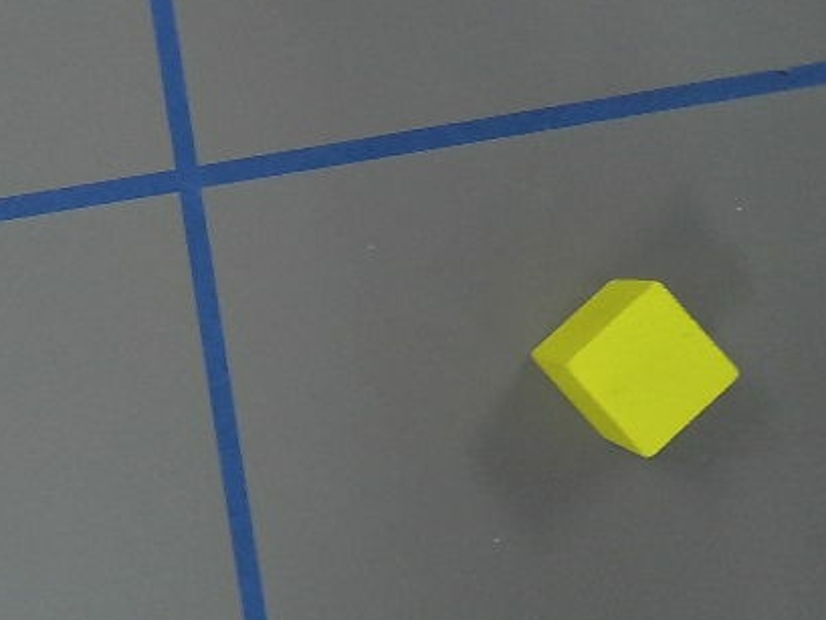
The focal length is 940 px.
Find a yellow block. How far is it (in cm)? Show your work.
Pixel: (635, 364)
Opposite edges: (582, 305), (689, 423)
Apparent size = √((689 - 582)² + (423 - 305)²) = 159 px
Actual size ≈ 6.5 cm
Depth = focal length · actual size / apparent size = 940 · 6.5 / 159 = 38.4 cm
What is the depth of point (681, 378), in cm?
36.8
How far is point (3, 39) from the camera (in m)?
0.413
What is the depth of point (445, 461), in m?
0.417
